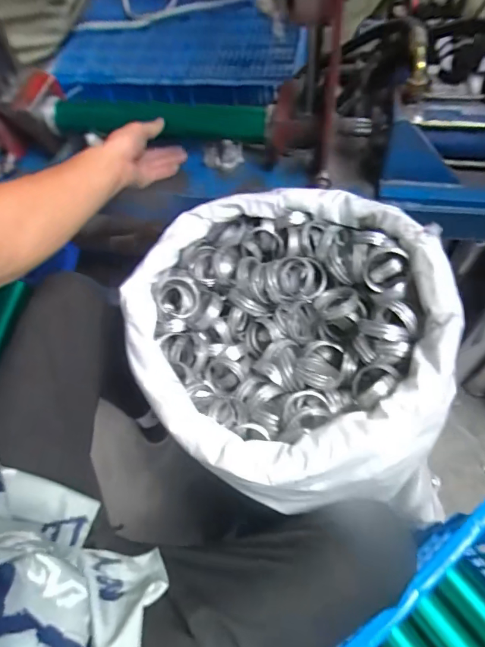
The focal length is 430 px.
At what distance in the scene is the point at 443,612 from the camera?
0.594 m

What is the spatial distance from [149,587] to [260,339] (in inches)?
12.44

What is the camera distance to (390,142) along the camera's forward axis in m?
0.565

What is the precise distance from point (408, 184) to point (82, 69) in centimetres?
103.6

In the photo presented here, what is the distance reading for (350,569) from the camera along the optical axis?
419 mm

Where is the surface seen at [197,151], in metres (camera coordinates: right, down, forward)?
(-0.072, -0.275, 0.687)

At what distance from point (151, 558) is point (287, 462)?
0.209m

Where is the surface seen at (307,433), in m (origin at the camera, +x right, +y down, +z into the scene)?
(0.066, 0.112, 0.436)

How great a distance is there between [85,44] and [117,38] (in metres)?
0.115

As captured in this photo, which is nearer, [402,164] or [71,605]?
[71,605]

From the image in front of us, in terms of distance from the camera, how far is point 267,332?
0.590 meters

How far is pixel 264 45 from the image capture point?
1093 mm

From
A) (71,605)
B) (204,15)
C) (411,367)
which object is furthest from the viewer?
(204,15)

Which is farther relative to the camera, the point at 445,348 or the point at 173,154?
the point at 173,154

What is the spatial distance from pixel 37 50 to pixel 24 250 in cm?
113.1

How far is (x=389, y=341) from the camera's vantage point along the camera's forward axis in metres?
0.479

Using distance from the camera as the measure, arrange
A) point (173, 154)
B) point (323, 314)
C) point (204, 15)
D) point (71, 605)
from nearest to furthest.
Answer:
point (71, 605) → point (323, 314) → point (173, 154) → point (204, 15)

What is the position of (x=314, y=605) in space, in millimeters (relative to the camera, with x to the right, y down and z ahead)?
(69, 274, 417)

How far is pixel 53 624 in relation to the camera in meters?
0.313

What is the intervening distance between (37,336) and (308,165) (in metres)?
0.484

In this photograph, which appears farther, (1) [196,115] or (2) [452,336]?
(1) [196,115]

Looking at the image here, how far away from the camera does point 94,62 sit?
3.901 feet

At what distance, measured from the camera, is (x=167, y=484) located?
927 millimetres
